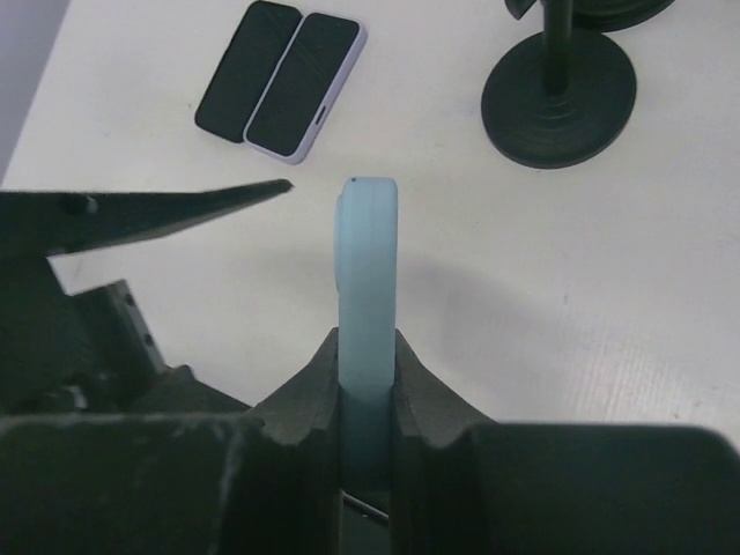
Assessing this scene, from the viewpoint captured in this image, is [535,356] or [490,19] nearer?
[535,356]

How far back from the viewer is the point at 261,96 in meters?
0.45

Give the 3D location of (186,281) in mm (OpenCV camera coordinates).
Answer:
(-189, -2, 460)

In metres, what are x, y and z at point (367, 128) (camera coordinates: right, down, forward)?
(-0.004, -0.142, 0.412)

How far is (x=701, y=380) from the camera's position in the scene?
0.948ft

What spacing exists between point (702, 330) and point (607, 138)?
14.8 centimetres

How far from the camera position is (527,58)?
0.35m

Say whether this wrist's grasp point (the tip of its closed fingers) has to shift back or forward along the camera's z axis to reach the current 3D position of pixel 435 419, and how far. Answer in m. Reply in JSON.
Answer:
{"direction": "back", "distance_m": 0.074}

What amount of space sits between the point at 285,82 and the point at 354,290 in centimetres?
40.6

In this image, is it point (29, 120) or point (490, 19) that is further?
point (29, 120)

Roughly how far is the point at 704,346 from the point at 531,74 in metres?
0.23

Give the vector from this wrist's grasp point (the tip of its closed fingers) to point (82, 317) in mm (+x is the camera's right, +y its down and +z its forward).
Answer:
(-104, -5, 13)

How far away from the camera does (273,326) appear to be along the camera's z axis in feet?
1.36

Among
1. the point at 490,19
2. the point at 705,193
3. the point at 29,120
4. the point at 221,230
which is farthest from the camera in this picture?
the point at 29,120

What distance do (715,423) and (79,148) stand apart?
2.293 feet

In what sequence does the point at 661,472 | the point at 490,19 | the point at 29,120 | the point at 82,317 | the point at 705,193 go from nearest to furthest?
1. the point at 661,472
2. the point at 82,317
3. the point at 705,193
4. the point at 490,19
5. the point at 29,120

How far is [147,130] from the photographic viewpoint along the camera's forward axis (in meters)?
0.52

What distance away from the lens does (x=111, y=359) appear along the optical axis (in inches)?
7.44

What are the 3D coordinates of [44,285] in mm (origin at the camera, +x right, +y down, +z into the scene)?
(-111, 0, 151)

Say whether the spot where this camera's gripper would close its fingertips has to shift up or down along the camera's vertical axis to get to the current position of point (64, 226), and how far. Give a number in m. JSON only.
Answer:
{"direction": "up", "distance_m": 0.035}

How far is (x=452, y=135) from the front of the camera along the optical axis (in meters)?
0.38

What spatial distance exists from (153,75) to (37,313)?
0.49 m

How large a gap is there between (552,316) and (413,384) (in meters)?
0.26

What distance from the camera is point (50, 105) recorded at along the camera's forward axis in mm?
602

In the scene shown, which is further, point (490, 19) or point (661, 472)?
point (490, 19)

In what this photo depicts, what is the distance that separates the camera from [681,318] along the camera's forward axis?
29.9 cm

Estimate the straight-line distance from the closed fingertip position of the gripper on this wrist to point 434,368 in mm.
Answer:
216
